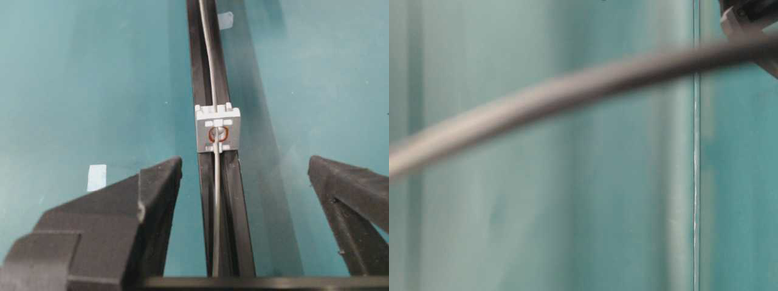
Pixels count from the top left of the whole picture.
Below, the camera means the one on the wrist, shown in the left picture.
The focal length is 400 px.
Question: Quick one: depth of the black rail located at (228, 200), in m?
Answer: Its depth is about 0.179 meters.

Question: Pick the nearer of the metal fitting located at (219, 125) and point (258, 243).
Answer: Looks like the metal fitting located at (219, 125).

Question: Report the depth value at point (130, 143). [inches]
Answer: Point (130, 143) sits about 9.6 inches away.

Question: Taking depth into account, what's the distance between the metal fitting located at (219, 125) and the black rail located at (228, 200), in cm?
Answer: The distance is about 3.5 centimeters.

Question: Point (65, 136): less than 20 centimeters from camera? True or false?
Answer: False.

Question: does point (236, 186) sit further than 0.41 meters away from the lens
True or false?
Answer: False.

